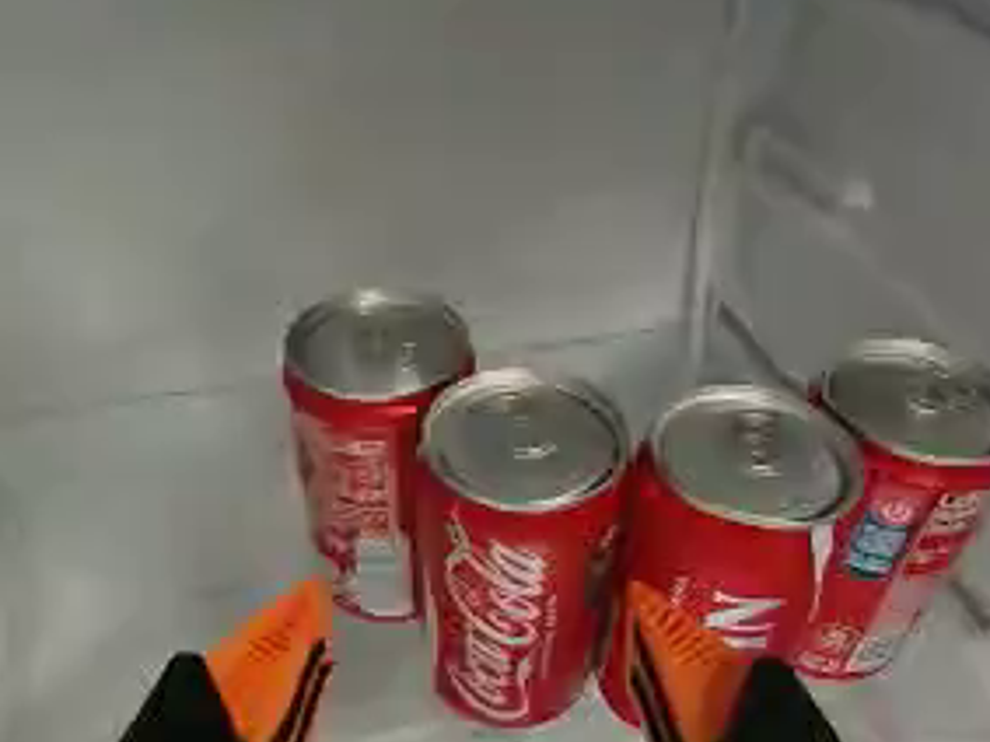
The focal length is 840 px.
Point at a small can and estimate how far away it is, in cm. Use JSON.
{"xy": [369, 355], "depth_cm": 24.1}
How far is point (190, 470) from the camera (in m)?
0.431
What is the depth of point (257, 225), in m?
0.369
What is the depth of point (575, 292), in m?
0.431
